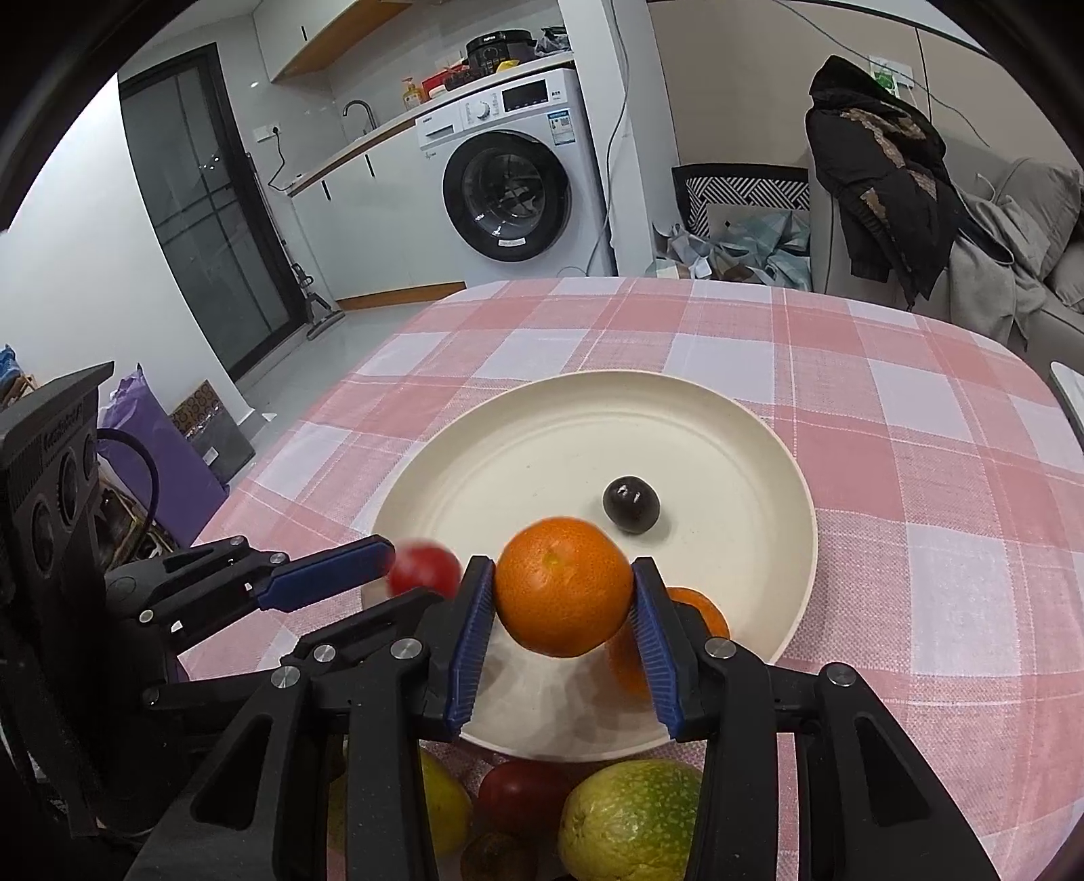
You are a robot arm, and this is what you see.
If the robot picked up the small dark fruit seen at column 631, row 503 and set it down at the green-yellow fruit seen at column 631, row 817, would the object move farther from the camera or closer to the camera?
A) closer
B) farther
=> A) closer
Considering only width, is the small dark fruit seen at column 631, row 503 too wide to pass between fingers opened to 5 centimetres?
A) Yes
B) No
=> B) No
Which horizontal direction does the cream plate seen at column 746, row 434 take toward the red tomato seen at column 424, row 571 in this image, right or left?
A) left
B) right
=> A) left
With respect to the small dark fruit seen at column 631, row 503, where is the red fruit seen at column 526, row 790 in depth from the camera: farther or closer?
A) farther
B) closer
=> B) closer
For the small dark fruit seen at column 631, row 503 to end up at the red tomato seen at column 424, row 571, does it shift right or left?
A) left
B) right
=> A) left
In this wrist-camera image, is the red tomato seen at column 424, row 571 closer to the camera than the green-yellow fruit seen at column 631, row 817 or farther from it?
A) farther
B) closer
=> A) farther
From the camera's view, does the green-yellow fruit seen at column 631, row 817 sit to the right or to the left of the red tomato seen at column 424, row 571?
A) right
B) left
=> A) right
quick depth q: does the cream plate seen at column 746, row 434 need to go farther from the cam or closer to the cam to get to the green-yellow fruit seen at column 631, row 817?
A) closer
B) farther
=> A) closer
